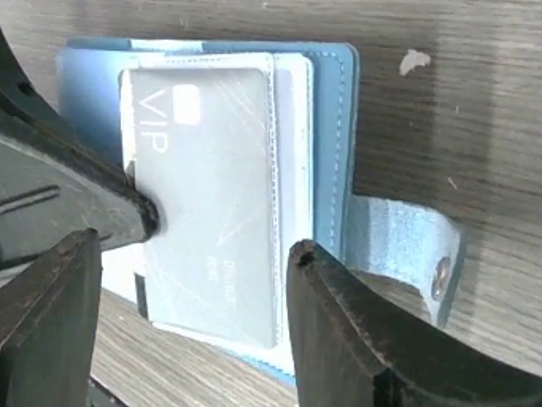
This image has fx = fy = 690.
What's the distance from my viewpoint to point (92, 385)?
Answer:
Roughly 371 millimetres from the viewpoint.
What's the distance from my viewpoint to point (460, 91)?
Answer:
Roughly 196 millimetres from the viewpoint.
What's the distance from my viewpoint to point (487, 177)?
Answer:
Roughly 196 millimetres from the viewpoint.
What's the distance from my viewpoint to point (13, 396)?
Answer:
Roughly 81 millimetres from the viewpoint.
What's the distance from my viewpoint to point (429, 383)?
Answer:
Roughly 73 millimetres from the viewpoint.
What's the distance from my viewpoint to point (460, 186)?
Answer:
Roughly 202 millimetres from the viewpoint.
